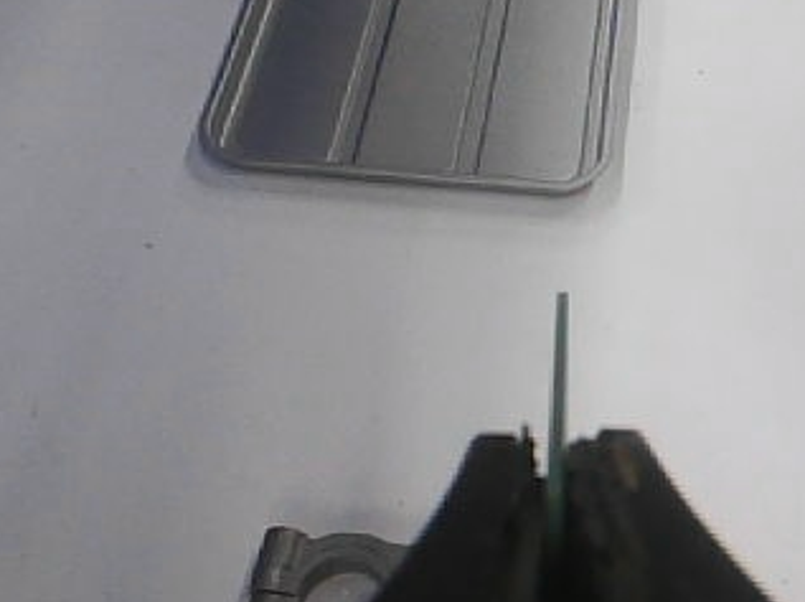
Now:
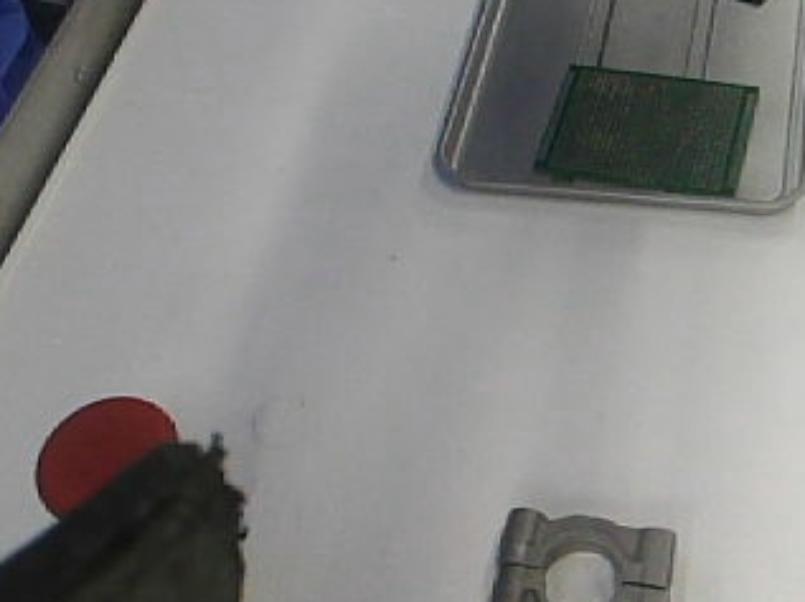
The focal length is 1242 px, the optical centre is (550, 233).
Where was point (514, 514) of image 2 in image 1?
[270, 534]
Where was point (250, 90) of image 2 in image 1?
out of view
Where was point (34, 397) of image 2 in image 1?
out of view
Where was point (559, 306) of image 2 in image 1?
[334, 298]
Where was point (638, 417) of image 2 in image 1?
[415, 421]
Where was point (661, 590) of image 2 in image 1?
out of view
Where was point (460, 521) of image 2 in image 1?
[210, 544]
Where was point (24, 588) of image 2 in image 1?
on the gripper
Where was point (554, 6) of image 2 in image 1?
out of view
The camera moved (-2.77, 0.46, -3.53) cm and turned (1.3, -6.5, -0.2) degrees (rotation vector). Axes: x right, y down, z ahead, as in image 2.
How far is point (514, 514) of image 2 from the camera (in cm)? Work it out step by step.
Match in image 1: (270, 534)
Lens distortion: small
With the camera's turn undone = (270, 534) rotated by (-1.3, 6.5, 0.2) degrees = (413, 557)
Shift in x = 413 - 514 = -101 px
Pixels from centre = 413 - 550 = -137 px
Depth = (focal length · move right - pixels from centre · move ahead) / shift = (1242 · (-2.77) - (-137) · (-3.53)) / (-101) = (-3440.34 - 483.61) / (-101) = -3923.95 / (-101) = 38.9 cm
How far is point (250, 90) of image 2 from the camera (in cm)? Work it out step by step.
Match in image 1: out of view, so can't triangulate
Estimated depth ≈ 53.2 cm
